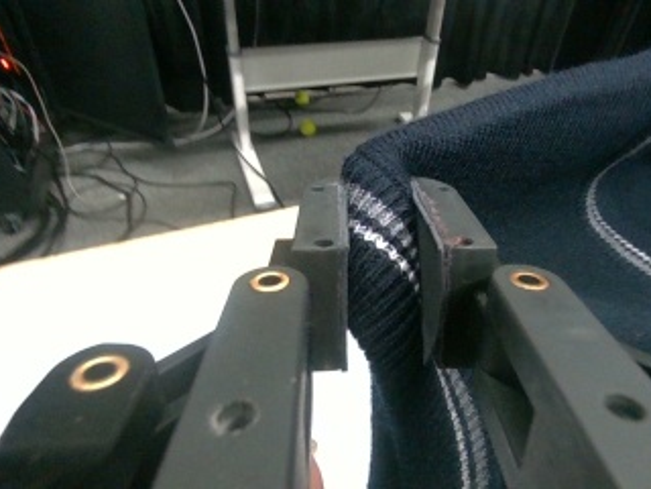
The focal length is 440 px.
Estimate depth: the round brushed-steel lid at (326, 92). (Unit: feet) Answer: No round brushed-steel lid in view, so I can't say.
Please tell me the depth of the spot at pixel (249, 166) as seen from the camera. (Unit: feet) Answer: Roughly 5.3 ft from the viewpoint.
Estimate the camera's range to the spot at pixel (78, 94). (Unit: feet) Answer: The camera is 5.1 ft from the spot at pixel (78, 94).
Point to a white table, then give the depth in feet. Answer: (125, 296), 1.2 ft
